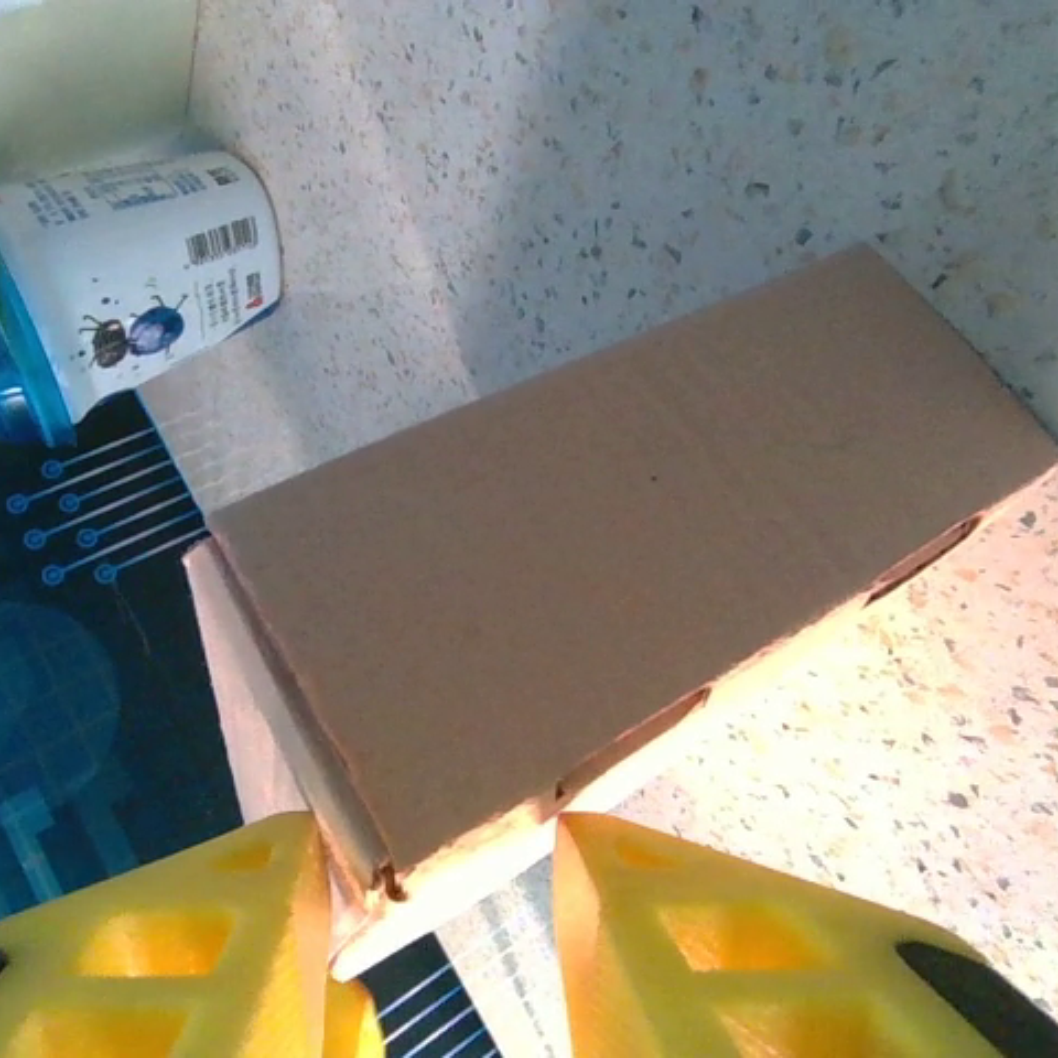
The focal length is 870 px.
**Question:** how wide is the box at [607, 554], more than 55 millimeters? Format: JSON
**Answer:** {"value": false}

